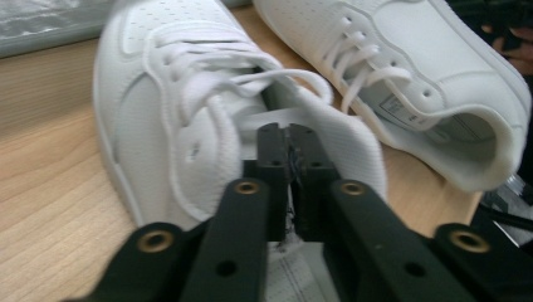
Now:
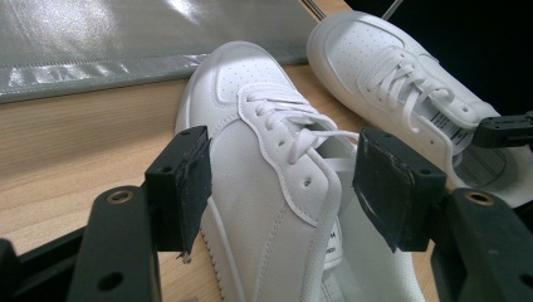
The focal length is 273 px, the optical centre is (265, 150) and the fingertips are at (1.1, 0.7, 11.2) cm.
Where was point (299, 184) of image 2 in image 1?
[186, 157]
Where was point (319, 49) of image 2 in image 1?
out of view
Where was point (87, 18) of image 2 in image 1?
out of view
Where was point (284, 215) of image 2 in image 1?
[174, 207]
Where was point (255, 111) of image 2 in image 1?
[163, 58]
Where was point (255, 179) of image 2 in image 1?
[158, 151]
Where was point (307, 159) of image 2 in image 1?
[204, 115]
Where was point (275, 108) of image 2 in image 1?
[190, 51]
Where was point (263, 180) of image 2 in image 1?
[162, 153]
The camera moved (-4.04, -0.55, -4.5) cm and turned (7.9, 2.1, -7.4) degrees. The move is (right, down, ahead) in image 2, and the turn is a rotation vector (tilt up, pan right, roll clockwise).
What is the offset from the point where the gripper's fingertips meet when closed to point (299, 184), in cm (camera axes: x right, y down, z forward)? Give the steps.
Same point in image 1: (186, 157)
Lens distortion: small
Corrected for the turn = (186, 157) rotated by (-7.9, -2.1, 7.4) degrees = (171, 184)
Parallax in x = 171 - 299 = -128 px
Pixels from centre = 171 - 265 = -94 px
Depth = (focal length * move right - pixels from centre * move ahead) / parallax = (273 * (-4.04) - (-94) * (-4.5)) / (-128) = (-1102.92 - 423) / (-128) = -1525.92 / (-128) = 11.9 cm
Right of the camera = (x - centre x) * depth / focal length = (299 - 265) * 11.9 / 273 = 1.5 cm
Down from the camera = (y - centre y) * depth / focal length = (184 - 150) * 11.9 / 273 = 1.5 cm
Offset = (right, down, depth) - fingertips = (1.5, 1.5, 11.9) - (1.1, 0.7, 11.2) = (0.4, 0.8, 0.7) cm
Between the fingers? yes
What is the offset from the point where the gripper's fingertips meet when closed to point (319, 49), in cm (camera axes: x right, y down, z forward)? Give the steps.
Same point in image 1: out of view, so can't triangulate
Depth by eye ~ 30.5 cm
Right of the camera = (x - centre x) * depth / focal length = (319 - 265) * 30.5 / 273 = 6.0 cm
Down from the camera = (y - centre y) * depth / focal length = (49 - 150) * 30.5 / 273 = -11.3 cm
Offset = (right, down, depth) - fingertips = (6.0, -11.3, 30.5) - (1.1, 0.7, 11.2) = (4.9, -12.0, 19.3) cm
Between the fingers? no
